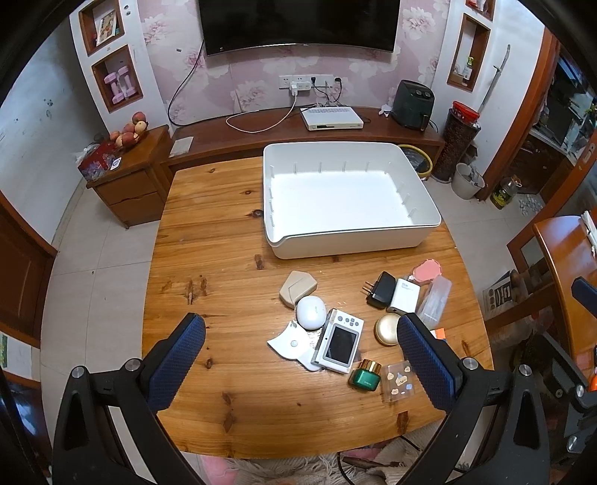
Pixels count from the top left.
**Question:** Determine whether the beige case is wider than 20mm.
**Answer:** yes

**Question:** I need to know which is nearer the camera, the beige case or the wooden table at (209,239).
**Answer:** Pretty sure it's the beige case.

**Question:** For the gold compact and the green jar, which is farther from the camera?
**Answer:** The gold compact is further away.

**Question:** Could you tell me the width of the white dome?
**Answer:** Something like 48mm.

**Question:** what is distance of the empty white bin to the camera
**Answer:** Looks like 360mm.

